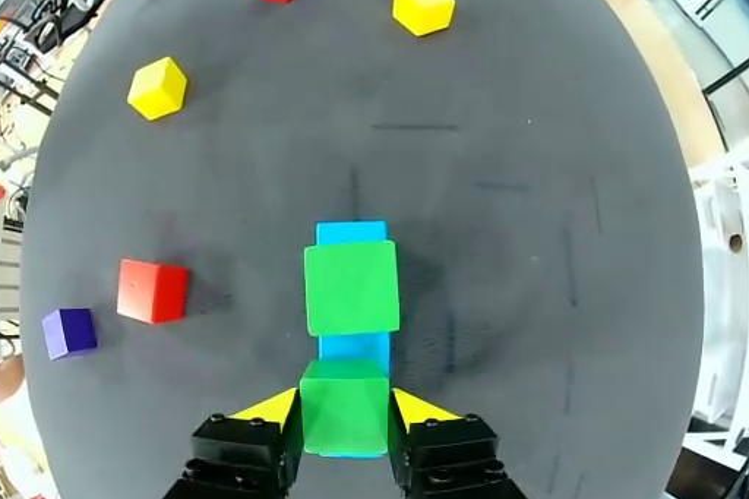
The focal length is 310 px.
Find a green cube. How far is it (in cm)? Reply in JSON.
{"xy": [351, 280], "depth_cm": 9.8}
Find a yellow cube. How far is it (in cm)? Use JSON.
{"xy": [160, 85], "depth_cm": 13.7}
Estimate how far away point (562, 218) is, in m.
0.155
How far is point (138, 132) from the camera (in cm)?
16.6
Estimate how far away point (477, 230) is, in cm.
15.6
